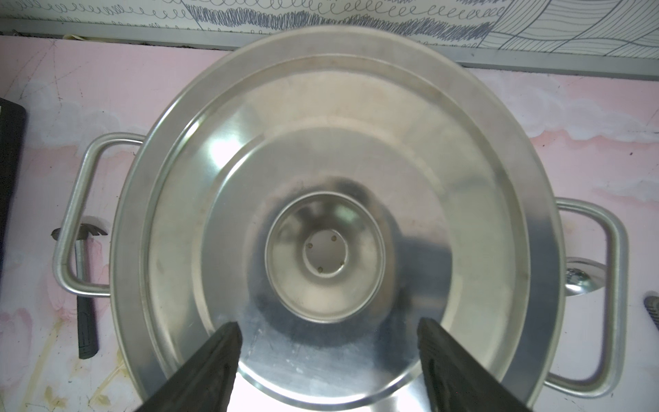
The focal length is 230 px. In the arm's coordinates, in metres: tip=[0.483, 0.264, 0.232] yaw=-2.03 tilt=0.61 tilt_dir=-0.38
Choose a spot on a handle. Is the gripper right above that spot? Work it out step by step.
Handle: at (600, 384)
Spot straight below the gripper: (336, 268)
Error right in the image ≈ 0.138 m
Error up in the image ≈ -0.032 m
Image right, in the arm's axes = (cos(yaw), sin(yaw)) = (cos(-2.03), sin(-2.03)) = (-0.443, -0.896)
Image up, in the arm's axes = (-sin(yaw), cos(yaw)) = (0.896, -0.443)
Move = error right × image right + error up × image up = 0.138 × (-0.443, -0.896) + (-0.032) × (0.896, -0.443) = (-0.090, -0.109) m
New position = tip + move = (0.483, 0.264) + (-0.090, -0.109) = (0.393, 0.155) m
Distance to move = √((-0.090)² + (-0.109)²) = 0.141 m
Lined up (within 0.02 m)? 0.141 ≥ 0.02, so no
